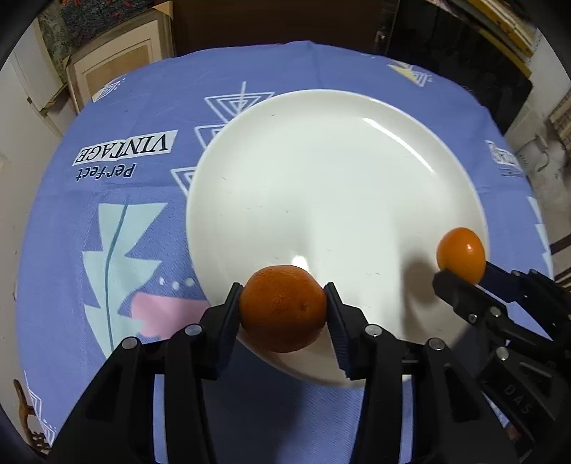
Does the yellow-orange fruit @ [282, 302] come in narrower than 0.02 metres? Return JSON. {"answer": false}
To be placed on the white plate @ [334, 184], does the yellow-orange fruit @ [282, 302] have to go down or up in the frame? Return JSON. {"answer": "up"}
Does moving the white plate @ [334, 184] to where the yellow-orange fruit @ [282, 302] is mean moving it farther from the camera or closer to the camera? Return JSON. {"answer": "closer"}
